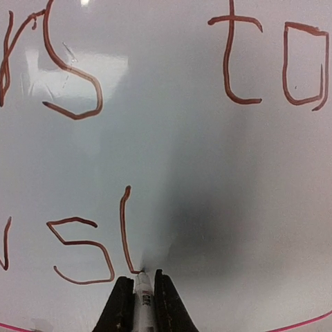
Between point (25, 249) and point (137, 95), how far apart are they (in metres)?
0.119

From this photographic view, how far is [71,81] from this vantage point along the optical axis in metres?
0.096

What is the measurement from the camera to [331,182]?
125 millimetres

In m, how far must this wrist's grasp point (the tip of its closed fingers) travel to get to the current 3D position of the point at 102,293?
0.076

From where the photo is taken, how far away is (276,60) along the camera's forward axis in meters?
0.098

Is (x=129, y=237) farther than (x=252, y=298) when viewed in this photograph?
No

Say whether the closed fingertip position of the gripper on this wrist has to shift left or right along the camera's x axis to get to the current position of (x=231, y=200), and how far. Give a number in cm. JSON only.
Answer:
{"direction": "right", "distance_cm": 4.3}

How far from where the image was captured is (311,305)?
17.8cm

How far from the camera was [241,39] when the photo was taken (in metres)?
0.094

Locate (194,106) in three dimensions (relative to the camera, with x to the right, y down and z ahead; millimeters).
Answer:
(13, -26, 104)

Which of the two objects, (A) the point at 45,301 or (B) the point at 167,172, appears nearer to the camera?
(B) the point at 167,172

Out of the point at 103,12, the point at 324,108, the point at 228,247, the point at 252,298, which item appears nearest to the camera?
the point at 103,12

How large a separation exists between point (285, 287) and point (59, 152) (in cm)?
19.0

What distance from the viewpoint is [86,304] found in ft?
0.505

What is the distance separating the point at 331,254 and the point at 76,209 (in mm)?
189

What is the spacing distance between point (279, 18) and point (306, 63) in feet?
0.084

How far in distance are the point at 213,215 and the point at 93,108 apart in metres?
0.082

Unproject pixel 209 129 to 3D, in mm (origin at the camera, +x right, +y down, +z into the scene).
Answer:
(20, -17, 109)

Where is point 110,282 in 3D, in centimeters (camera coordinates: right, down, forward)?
(-3.6, 7.8, 14.3)

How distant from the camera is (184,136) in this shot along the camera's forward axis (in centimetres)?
10.9

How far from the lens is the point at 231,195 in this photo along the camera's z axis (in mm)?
122

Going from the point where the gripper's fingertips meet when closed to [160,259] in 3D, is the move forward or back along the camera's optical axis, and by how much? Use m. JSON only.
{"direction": "forward", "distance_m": 0.042}

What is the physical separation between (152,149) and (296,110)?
7.6cm

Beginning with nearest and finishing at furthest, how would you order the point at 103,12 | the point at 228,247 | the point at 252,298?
the point at 103,12 < the point at 228,247 < the point at 252,298

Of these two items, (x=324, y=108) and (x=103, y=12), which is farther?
(x=324, y=108)

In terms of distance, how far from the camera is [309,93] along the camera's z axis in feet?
0.343

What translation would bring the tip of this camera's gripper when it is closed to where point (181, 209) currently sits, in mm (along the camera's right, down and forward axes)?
(15, -29, 30)
